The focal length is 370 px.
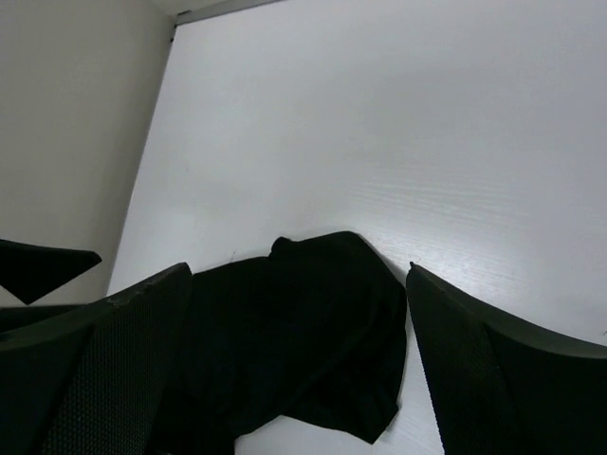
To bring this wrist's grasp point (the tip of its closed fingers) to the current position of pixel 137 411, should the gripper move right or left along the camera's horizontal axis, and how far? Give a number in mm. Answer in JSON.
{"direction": "left", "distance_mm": 44}

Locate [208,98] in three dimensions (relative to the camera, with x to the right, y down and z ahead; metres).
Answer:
(-0.178, -0.218, 0.638)

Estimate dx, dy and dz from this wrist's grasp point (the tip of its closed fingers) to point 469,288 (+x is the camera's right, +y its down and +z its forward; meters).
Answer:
(0.154, 0.041, 0.200)

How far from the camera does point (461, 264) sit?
356mm

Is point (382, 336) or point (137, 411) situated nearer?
point (137, 411)

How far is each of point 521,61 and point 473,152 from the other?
0.316 feet

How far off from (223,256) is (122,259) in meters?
0.289

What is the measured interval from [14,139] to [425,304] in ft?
2.446

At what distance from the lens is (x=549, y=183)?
325mm

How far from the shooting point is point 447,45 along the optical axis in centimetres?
40.1

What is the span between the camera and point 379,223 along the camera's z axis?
41.3 centimetres

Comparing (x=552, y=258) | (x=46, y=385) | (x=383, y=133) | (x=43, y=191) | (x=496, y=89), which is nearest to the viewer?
(x=46, y=385)

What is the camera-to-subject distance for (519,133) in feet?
1.135

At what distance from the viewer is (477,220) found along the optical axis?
35.5cm

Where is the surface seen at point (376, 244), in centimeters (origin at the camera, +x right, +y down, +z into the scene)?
(7.1, 2.1, 41.2)

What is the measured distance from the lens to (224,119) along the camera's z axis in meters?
0.603

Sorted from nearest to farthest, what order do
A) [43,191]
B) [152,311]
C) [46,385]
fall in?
[46,385]
[152,311]
[43,191]

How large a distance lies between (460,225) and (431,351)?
10.62 inches

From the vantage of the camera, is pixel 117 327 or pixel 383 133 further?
pixel 383 133

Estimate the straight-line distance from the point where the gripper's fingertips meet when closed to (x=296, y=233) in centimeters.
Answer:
33.0

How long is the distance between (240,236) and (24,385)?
476 millimetres

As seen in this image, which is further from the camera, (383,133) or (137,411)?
(383,133)

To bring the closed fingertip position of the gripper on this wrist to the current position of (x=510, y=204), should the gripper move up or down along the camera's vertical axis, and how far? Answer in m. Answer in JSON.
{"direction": "up", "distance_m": 0.038}

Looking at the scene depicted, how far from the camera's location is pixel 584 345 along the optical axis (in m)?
0.072

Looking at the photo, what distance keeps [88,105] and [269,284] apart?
529 millimetres

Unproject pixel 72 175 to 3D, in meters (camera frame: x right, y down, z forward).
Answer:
(-0.452, -0.092, 0.695)

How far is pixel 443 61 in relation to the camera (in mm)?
401
